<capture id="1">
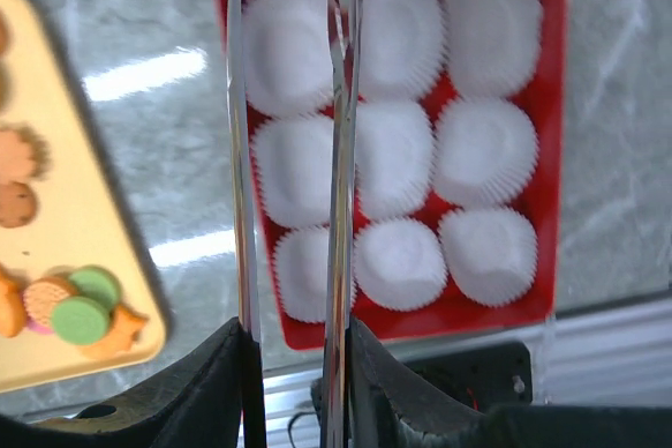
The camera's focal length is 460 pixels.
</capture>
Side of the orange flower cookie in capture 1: left.
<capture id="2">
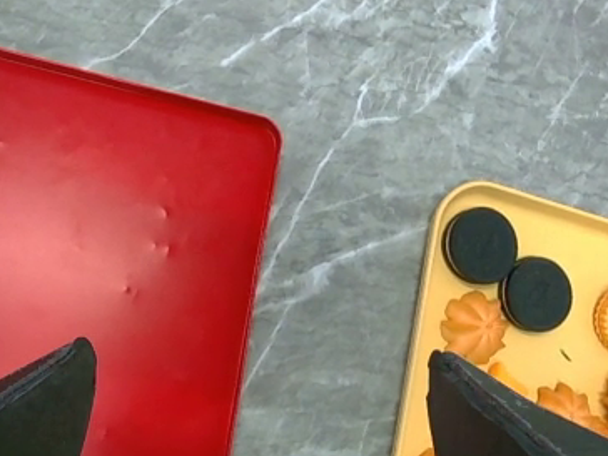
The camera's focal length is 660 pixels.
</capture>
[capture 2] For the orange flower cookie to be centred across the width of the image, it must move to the left.
